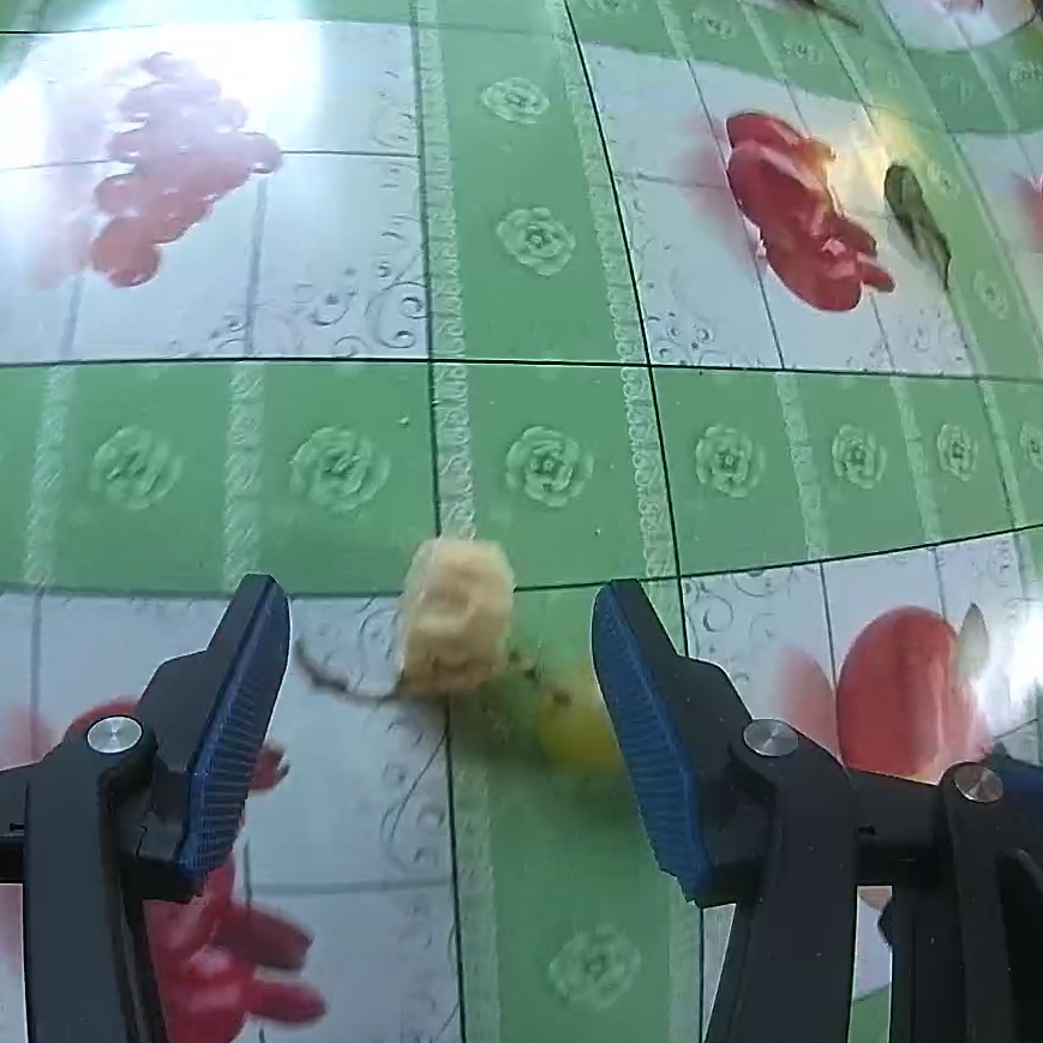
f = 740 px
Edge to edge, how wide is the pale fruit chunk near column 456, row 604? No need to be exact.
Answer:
about 21 mm
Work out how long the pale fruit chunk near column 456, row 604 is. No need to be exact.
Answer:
about 30 mm
